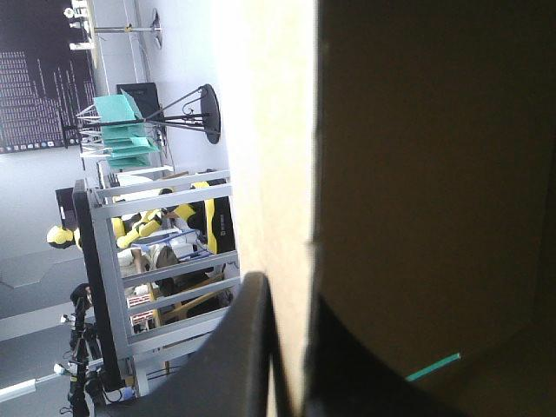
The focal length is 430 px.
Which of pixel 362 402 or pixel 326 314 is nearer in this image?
pixel 362 402

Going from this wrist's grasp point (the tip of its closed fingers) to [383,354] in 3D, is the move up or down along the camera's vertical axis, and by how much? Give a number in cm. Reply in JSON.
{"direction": "down", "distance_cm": 4.1}

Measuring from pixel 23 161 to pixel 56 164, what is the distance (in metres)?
0.306

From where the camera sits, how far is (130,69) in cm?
507.3

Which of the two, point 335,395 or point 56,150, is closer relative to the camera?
point 335,395

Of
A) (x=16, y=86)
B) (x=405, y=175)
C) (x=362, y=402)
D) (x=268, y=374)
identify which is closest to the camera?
(x=362, y=402)

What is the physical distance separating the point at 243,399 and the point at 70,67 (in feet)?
17.545

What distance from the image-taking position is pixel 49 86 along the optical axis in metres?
4.683

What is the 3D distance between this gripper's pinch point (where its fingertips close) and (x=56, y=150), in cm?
526.5

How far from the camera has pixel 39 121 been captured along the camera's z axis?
15.360 feet

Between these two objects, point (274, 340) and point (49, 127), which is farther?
point (49, 127)

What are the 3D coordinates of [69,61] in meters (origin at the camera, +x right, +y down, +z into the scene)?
(-2.238, -1.375, 4.729)

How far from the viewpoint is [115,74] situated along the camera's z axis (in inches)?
197.61

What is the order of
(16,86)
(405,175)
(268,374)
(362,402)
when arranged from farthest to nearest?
1. (16,86)
2. (405,175)
3. (268,374)
4. (362,402)

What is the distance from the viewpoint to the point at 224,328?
85 millimetres

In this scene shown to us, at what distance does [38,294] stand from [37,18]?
9.484 feet

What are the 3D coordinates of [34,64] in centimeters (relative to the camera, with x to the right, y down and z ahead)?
(-253.5, -129.5, 458.6)

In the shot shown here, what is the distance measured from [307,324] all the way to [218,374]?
0.018 metres

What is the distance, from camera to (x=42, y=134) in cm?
470.8

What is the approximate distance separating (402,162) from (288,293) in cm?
10.5

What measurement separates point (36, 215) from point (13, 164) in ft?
1.946

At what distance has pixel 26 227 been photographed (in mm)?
4741

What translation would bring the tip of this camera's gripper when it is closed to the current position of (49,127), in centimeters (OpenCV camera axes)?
(-245.2, -68.7, 461.5)

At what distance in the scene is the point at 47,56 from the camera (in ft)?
15.186

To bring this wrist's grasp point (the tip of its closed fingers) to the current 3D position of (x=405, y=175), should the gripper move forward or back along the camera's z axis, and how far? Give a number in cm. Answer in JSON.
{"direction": "forward", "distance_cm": 5.6}

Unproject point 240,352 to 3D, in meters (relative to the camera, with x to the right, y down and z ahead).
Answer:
(-0.006, 0.029, 0.076)

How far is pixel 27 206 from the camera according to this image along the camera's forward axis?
4.725 meters
